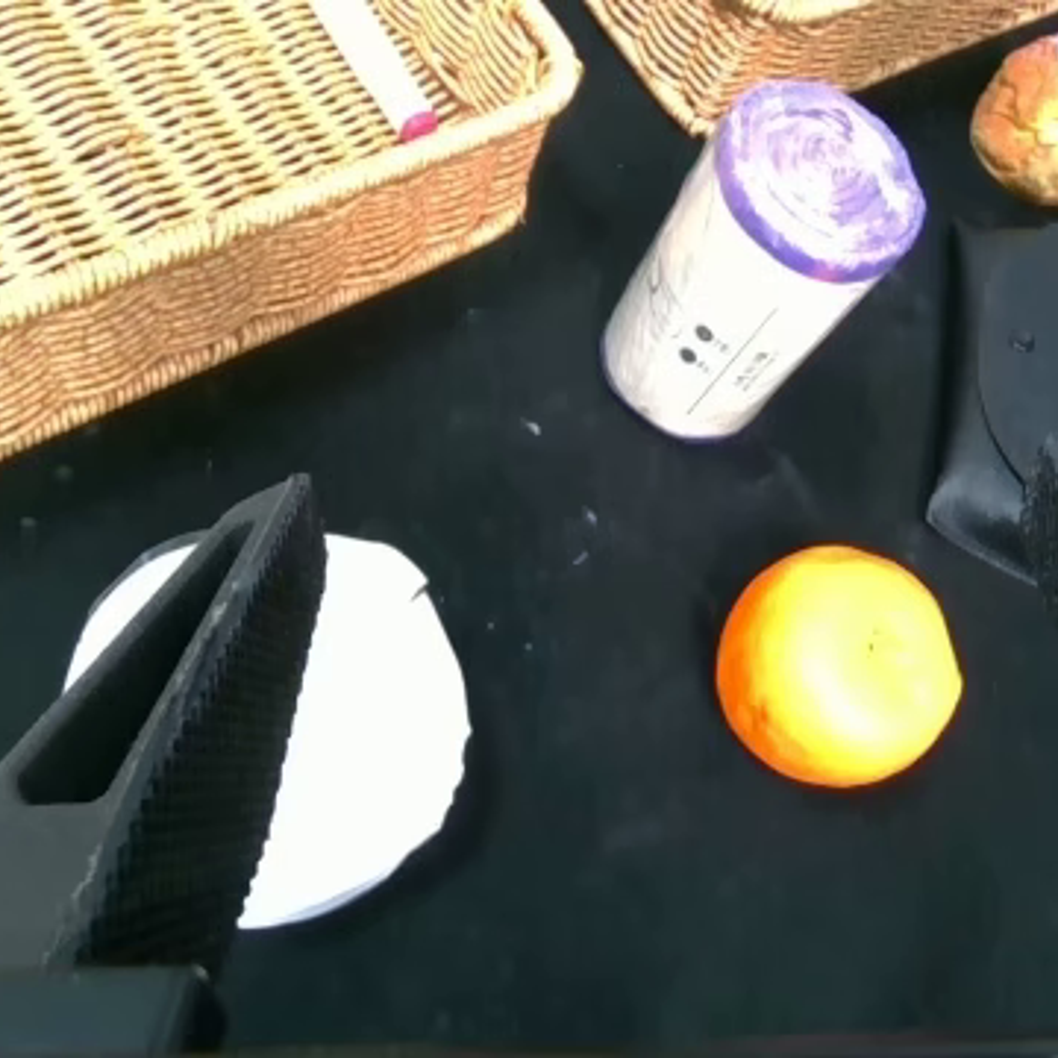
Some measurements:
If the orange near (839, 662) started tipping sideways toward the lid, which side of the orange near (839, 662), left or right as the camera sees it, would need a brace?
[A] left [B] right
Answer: A
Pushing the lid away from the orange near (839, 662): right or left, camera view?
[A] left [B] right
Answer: A
